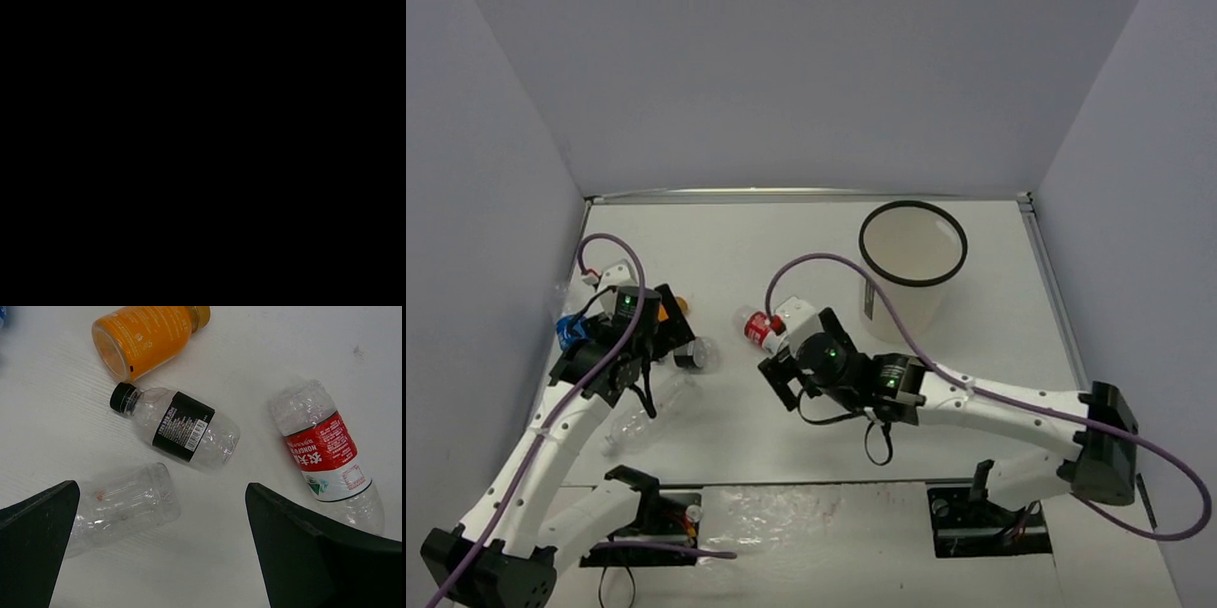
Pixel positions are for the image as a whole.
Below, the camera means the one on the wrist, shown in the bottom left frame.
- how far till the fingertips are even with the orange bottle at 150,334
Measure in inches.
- 6.3 in
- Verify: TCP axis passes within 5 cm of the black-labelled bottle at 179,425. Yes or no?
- No
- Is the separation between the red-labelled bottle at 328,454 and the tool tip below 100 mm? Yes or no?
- No
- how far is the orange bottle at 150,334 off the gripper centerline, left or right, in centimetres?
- Left 1.5 cm
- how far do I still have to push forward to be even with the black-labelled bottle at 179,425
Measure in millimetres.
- 110 mm
